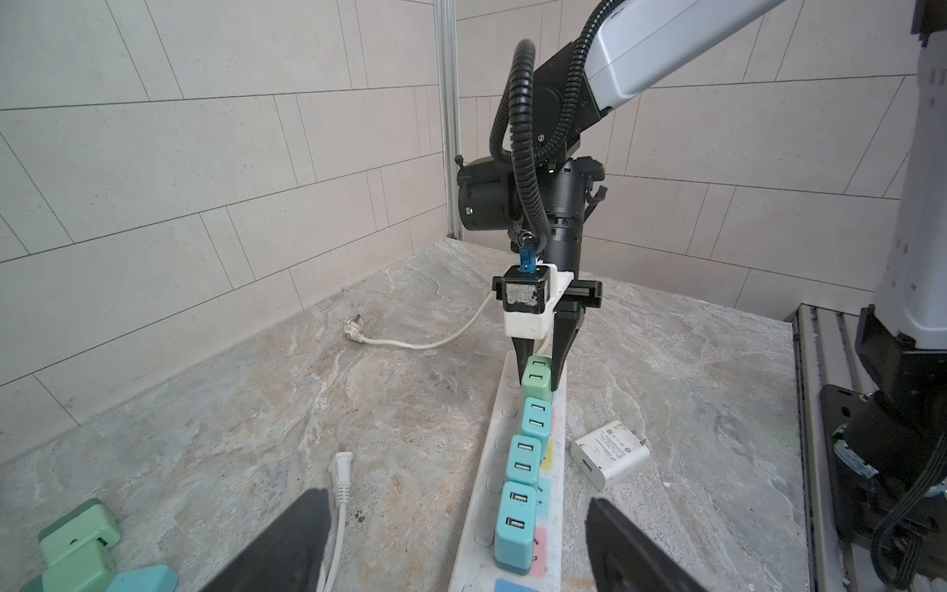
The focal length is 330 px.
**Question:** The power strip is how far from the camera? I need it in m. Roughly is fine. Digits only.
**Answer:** 0.26

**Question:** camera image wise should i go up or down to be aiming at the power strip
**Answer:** down

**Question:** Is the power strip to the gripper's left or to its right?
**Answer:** right

